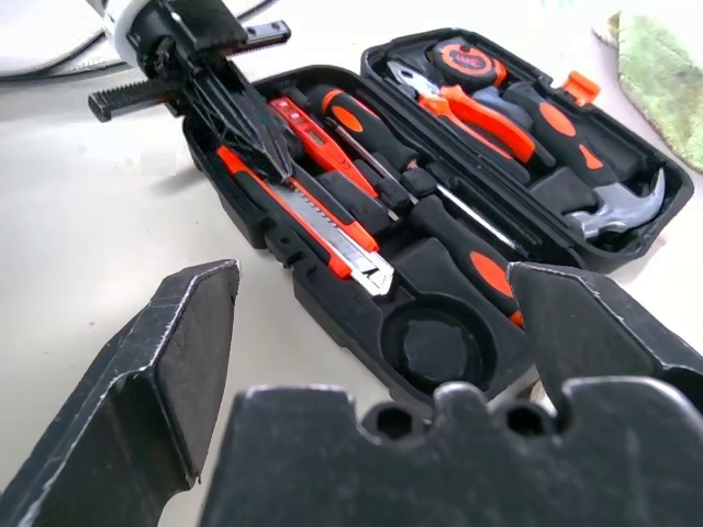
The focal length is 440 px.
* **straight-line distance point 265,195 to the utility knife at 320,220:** 1.3 inches
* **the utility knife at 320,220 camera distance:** 9.1 inches
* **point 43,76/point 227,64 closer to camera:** point 227,64
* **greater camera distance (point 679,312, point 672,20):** point 672,20
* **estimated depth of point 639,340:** 2.4 inches
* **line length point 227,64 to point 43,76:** 6.6 inches
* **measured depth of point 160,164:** 10.6 inches
